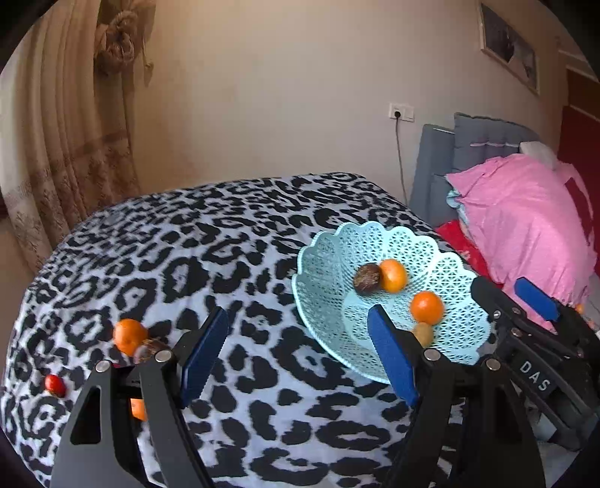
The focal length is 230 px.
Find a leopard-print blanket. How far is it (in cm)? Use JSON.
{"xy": [280, 412], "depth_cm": 15.8}
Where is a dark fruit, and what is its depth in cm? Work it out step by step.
Pixel: (367, 277)
Endpoints: (363, 264), (370, 292)
Apparent size = sqrt((370 - 363)^2 + (292 - 264)^2) = 29 px
True size: about 3.3 cm
Distance = focal length * true size / apparent size = 230 * 3.3 / 29 = 26.2 cm
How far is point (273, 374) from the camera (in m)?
0.19
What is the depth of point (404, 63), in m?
0.90
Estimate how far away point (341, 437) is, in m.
0.14
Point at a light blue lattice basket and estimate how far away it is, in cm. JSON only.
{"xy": [332, 311], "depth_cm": 24.0}
